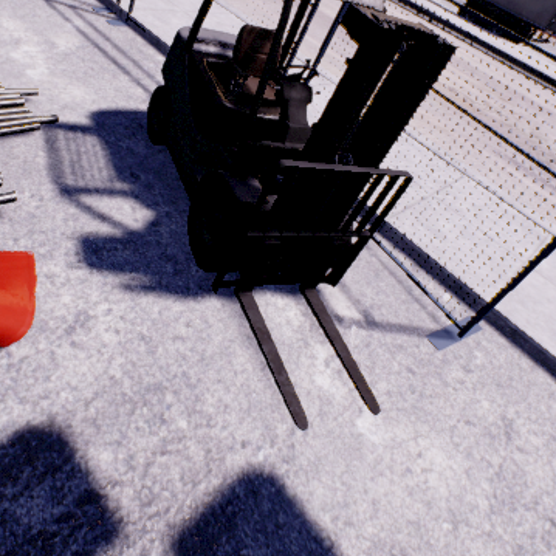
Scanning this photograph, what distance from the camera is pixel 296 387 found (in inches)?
143

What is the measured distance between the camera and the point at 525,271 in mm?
4257

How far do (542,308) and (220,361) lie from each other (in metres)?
3.65

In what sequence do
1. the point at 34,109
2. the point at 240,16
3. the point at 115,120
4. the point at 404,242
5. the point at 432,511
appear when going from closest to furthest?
1. the point at 432,511
2. the point at 34,109
3. the point at 115,120
4. the point at 404,242
5. the point at 240,16

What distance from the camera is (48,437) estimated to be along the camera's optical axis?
266 cm

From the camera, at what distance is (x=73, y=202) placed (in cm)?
384

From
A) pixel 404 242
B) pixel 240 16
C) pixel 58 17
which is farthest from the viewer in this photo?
pixel 240 16

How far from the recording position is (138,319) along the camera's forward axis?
340 centimetres

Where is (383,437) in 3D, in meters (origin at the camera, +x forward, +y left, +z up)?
(3.69, -0.67, -1.03)

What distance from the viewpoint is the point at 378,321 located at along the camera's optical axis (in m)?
4.50

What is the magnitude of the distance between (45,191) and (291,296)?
221cm

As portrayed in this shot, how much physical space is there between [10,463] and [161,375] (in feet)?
3.21

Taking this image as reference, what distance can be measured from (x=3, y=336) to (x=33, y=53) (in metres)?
3.96

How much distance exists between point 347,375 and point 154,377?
1477 millimetres

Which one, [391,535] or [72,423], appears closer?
[72,423]

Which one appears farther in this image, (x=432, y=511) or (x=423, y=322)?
(x=423, y=322)

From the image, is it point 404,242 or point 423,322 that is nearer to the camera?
point 423,322

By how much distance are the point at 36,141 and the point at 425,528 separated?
4.12 metres

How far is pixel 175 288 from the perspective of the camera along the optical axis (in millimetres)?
3726

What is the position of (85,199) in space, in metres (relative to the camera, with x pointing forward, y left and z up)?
(3.93, 1.62, 0.66)

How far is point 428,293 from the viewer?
492 cm

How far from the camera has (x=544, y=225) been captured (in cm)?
704

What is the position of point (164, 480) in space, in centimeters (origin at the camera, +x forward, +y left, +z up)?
(281, 63, -106)
